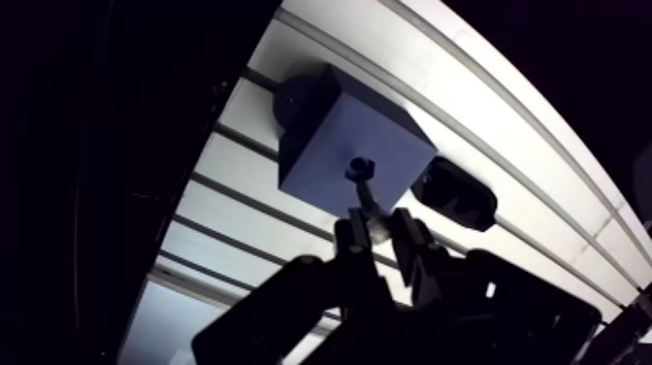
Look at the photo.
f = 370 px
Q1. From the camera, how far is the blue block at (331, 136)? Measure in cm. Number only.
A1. 21.7

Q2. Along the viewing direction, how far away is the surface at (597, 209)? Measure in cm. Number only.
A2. 36.2

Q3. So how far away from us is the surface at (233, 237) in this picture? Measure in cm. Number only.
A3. 34.2

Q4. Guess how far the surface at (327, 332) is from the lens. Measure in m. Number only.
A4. 0.426

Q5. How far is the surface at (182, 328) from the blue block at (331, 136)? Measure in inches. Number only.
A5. 12.2

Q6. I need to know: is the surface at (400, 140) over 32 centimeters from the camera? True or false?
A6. False.

